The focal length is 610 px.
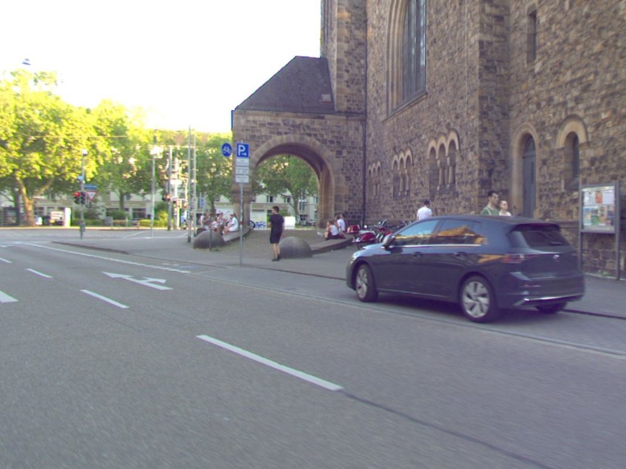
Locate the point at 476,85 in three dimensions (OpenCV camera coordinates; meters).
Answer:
(4.92, -4.36, 17.51)

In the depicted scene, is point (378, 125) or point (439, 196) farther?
point (378, 125)

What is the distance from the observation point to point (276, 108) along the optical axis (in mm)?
33057

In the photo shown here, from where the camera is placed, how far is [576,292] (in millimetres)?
7825

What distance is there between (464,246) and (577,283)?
1618mm

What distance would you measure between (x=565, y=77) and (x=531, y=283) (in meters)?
8.94

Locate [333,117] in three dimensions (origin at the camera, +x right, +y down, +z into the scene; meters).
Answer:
(1.16, -6.22, 33.05)

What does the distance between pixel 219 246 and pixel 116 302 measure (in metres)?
15.7

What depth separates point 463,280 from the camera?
8.25 m

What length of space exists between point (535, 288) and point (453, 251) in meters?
1.31

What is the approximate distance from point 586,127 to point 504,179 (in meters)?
4.33

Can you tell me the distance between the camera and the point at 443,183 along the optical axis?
837 inches

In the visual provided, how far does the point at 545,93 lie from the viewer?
50.6ft

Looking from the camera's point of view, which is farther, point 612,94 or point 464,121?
point 464,121

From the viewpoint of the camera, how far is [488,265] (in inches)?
306

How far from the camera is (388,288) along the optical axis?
9644 millimetres

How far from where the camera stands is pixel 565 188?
14532mm

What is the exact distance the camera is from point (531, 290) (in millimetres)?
7471

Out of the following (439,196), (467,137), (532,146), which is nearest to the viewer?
(532,146)

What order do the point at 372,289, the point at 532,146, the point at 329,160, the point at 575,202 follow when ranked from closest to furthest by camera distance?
the point at 372,289 → the point at 575,202 → the point at 532,146 → the point at 329,160

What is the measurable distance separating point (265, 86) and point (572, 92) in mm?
22543

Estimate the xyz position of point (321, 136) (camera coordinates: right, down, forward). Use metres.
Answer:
(0.54, -5.22, 33.07)

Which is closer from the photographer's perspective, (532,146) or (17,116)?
(532,146)
